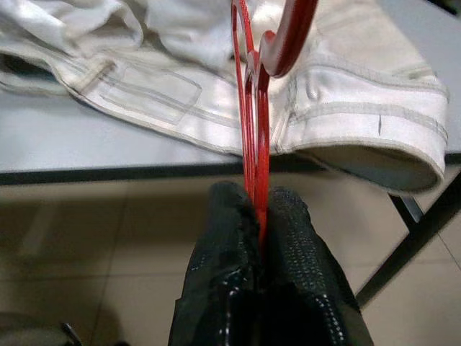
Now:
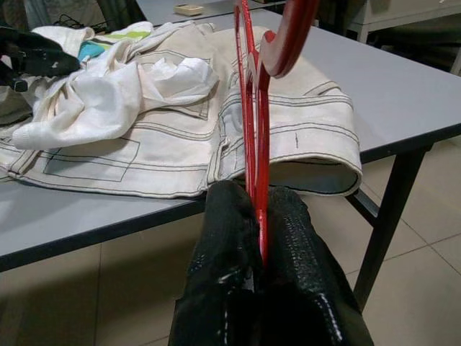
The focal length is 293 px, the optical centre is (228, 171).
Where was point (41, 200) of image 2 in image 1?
[96, 124]
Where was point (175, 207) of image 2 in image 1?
[226, 164]
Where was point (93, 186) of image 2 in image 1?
[148, 122]
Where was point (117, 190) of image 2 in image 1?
[172, 132]
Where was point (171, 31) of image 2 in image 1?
out of view
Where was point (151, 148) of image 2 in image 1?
[212, 96]
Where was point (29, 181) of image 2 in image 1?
[88, 103]
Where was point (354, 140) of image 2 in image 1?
[443, 138]
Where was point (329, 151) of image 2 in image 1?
[416, 147]
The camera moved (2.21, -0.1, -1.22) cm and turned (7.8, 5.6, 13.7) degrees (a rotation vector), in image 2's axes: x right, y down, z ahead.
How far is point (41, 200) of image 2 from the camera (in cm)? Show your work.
Match in image 1: (96, 124)
Lens distortion: small
With the camera's turn undone = (96, 124) rotated by (-7.8, -5.6, -13.7) degrees = (58, 200)
Disparity in x = 58 − 41 = 17 px
Pixels from centre = 58 − 228 = -170 px
Depth = (focal length × move right − pixels from centre × move ahead) / disparity = (293 × 2.21 − (-170) × (-1.22)) / 17 = (647.53 − 207.4) / 17 = 440.13 / 17 = 25.9 cm
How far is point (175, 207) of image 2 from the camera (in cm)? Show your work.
Match in image 1: (226, 164)
Lens distortion: small
With the camera's turn undone = (226, 164) rotated by (-7.8, -5.6, -13.7) degrees = (201, 208)
Disparity in x = 201 − 175 = 26 px
Pixels from centre = 201 − 228 = -27 px
Depth = (focal length × move right − pixels from centre × move ahead) / disparity = (293 × 2.21 − (-27) × (-1.22)) / 26 = (647.53 − 32.94) / 26 = 614.59 / 26 = 23.6 cm
